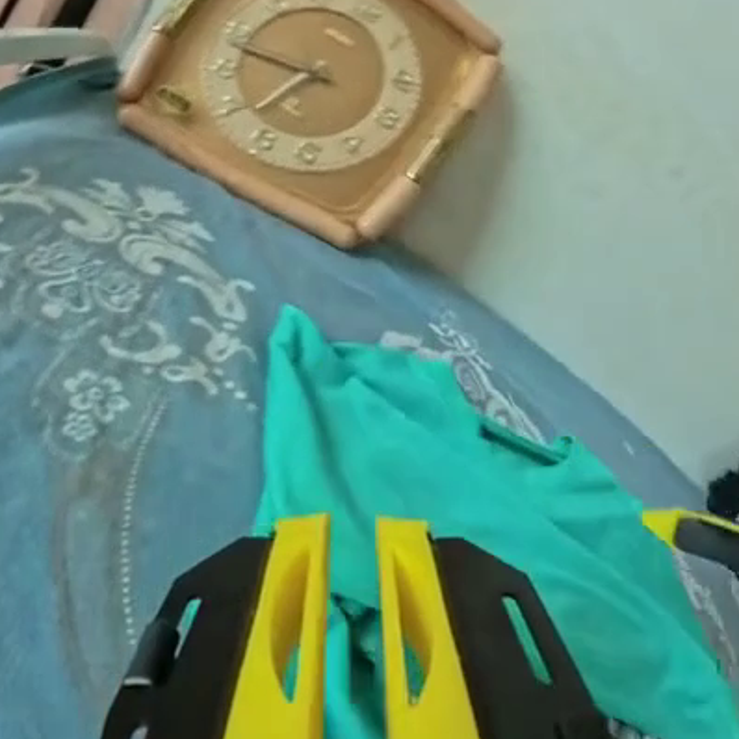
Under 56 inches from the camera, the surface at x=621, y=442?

yep

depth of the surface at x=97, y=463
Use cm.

It's about 28.4 centimetres away.

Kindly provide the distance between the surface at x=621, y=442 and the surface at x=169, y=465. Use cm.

The distance is about 89.7 centimetres.

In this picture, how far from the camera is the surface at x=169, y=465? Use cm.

About 31.5 centimetres from the camera.

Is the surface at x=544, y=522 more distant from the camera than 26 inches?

nope

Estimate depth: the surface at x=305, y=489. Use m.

0.347 metres, roughly.

